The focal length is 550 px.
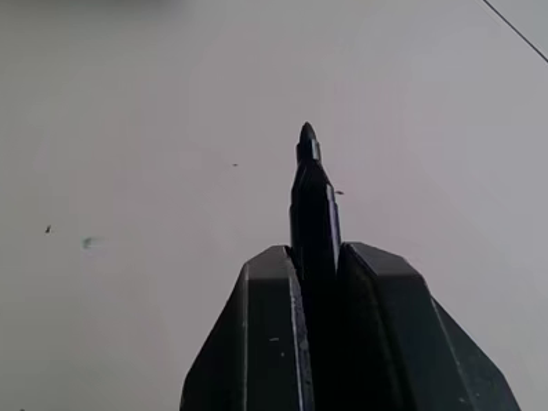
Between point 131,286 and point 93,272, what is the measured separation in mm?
12

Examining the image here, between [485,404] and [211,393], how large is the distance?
0.099 feet

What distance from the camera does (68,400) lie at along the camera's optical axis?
115 mm

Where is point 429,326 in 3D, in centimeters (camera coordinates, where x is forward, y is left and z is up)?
(6.6, -1.9, -1.5)

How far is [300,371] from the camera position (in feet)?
0.20

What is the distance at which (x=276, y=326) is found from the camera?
0.220ft

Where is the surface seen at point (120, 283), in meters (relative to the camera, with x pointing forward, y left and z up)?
(0.144, 0.041, -0.021)

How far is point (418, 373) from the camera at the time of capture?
6.1 cm

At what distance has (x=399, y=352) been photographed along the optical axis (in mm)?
63

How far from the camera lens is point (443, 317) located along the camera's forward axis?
6.9 centimetres

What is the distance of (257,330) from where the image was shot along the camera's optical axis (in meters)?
0.07

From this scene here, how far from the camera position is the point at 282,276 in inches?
3.01
